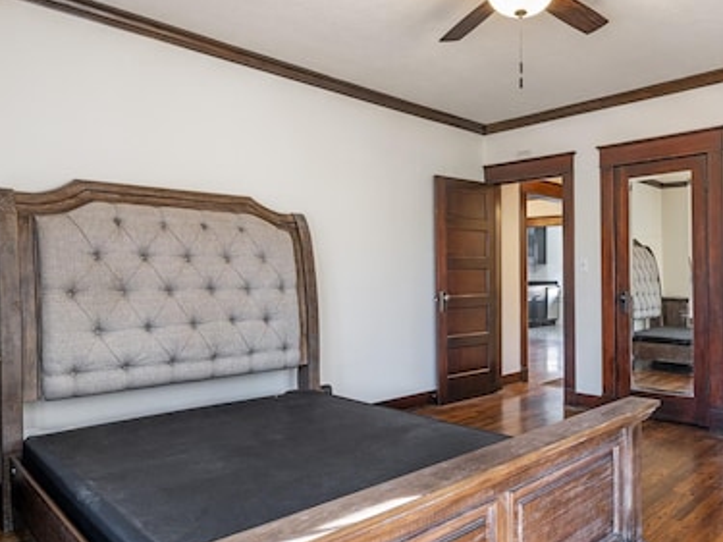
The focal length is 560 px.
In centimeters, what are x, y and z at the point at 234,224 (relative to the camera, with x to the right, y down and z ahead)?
(-71, -26, 341)

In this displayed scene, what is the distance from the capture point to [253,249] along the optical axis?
11.2 ft

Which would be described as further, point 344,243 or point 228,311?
point 344,243

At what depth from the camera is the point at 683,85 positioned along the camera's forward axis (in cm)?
387

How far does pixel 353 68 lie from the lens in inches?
155

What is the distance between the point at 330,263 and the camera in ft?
13.5

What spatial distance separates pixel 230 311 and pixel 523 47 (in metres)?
2.40

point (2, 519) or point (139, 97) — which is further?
point (139, 97)

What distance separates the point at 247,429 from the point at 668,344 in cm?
320

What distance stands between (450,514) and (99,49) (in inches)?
119

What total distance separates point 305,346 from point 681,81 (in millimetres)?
3277

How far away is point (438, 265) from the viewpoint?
4.77 metres

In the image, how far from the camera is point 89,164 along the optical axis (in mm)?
3196

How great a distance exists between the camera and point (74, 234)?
2.89 m

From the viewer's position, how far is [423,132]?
189 inches

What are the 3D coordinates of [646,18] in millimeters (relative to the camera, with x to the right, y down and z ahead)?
(1608, -1424, 2990)

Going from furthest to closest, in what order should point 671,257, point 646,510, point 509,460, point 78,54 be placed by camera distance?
point 671,257 → point 78,54 → point 646,510 → point 509,460

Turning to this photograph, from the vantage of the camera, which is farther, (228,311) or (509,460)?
(228,311)

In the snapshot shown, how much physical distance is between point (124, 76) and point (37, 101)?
1.49 ft

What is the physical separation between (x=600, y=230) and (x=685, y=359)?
1209 mm

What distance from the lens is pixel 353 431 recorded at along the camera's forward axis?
229 centimetres

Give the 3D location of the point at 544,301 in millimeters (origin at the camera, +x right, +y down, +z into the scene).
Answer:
(3769, 633, 11076)

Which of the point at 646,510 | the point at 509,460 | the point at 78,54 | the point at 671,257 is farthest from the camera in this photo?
the point at 671,257
